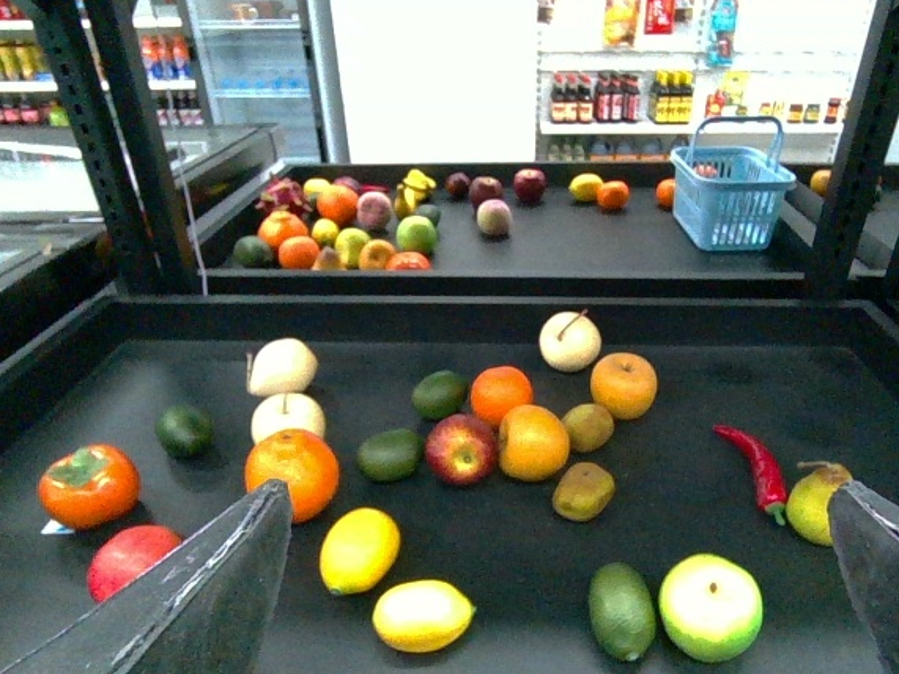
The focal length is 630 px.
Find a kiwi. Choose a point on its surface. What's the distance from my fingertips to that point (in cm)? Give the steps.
Where the fingertips would meet: pixel (553, 504), depth ≈ 10.0 cm
Kiwi: pixel (583, 492), depth ≈ 65.9 cm
Forward = object depth - fingertip depth = 65.9 - 10.0 = 55.9 cm
Right of the fingertips ≈ 7.5 cm
Down from the fingertips ≈ 11.2 cm
Distance = √(forward² + right² + down²) = √(55.9² + 7.5² + 11.2²) = 57.5 cm
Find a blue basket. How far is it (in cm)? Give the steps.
Pixel: (734, 189)
Opposite edges: (676, 185), (792, 185)
Apparent size = 792 - 676 = 116 px
Real size ≈ 24.7 cm
Distance = focal length × real size / apparent size = 630 × 24.7 / 116 = 134.1 cm
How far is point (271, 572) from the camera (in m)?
0.092
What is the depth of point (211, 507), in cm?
69.3
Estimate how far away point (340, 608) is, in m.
0.580
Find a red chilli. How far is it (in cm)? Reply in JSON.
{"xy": [758, 468], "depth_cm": 71.8}
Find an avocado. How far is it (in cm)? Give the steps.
Pixel: (621, 608)
Opposite edges: (616, 562), (627, 662)
Apparent size = √((627 - 616)² + (662 - 562)²) = 101 px
Real size ≈ 8.3 cm
Distance = focal length × real size / apparent size = 630 × 8.3 / 101 = 51.8 cm
